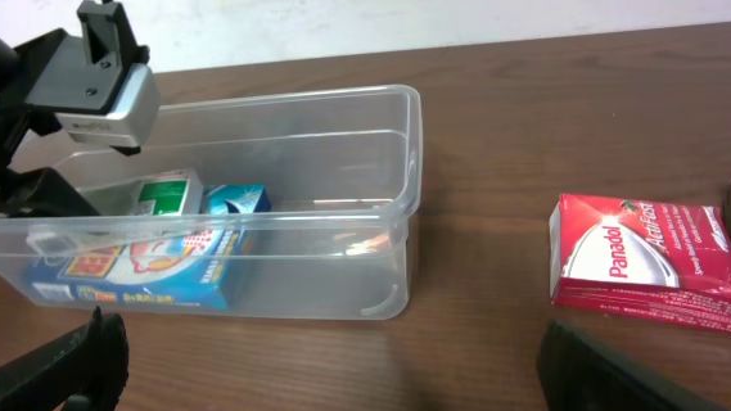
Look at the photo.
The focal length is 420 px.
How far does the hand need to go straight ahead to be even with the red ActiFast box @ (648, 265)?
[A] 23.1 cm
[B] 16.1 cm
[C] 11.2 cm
C
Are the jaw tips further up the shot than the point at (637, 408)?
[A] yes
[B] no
A
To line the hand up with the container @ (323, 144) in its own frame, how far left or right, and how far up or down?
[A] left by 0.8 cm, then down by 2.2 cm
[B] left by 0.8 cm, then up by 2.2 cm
A
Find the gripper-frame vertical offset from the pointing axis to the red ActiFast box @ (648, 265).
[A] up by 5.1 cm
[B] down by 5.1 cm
B
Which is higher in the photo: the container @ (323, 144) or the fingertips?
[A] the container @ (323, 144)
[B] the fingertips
A
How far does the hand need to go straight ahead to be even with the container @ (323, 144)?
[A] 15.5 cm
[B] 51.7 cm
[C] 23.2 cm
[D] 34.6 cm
C
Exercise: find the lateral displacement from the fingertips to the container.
left by 0.8 cm
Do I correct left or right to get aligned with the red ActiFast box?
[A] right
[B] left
A
